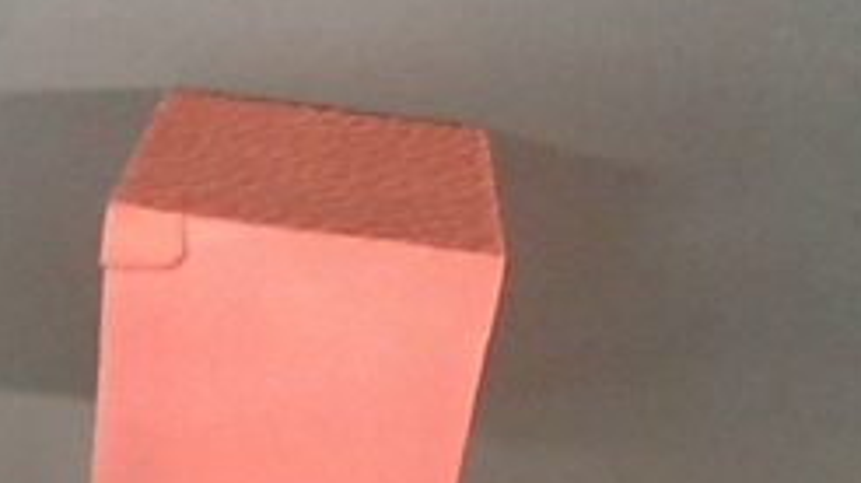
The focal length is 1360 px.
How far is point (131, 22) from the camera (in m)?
0.245
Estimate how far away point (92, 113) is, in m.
0.253
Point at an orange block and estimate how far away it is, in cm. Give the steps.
Pixel: (302, 257)
Edge pixels: (101, 311), (480, 356)
Size in pixels = √((480 − 101)² + (356 − 311)²) = 382 px
Physical size ≈ 5.8 cm
Depth = focal length × physical size / size in pixels = 1360 × 5.8 / 382 = 20.6 cm
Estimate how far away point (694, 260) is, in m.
0.266
